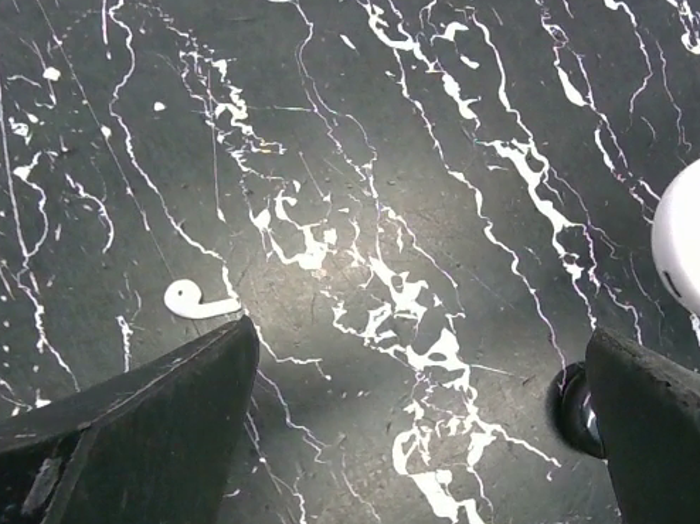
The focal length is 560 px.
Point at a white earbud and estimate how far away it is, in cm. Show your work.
Position in the image: (184, 293)
Endpoints: (166, 290), (224, 314)
Apparent span = √((224 - 166)² + (314 - 290)²) = 63 px
True span ≈ 2.7 cm
Depth = focal length · true span / apparent span = 560 · 2.7 / 63 = 24.0 cm
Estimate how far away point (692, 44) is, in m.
0.360
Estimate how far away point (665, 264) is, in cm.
15.5
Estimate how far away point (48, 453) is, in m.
0.069
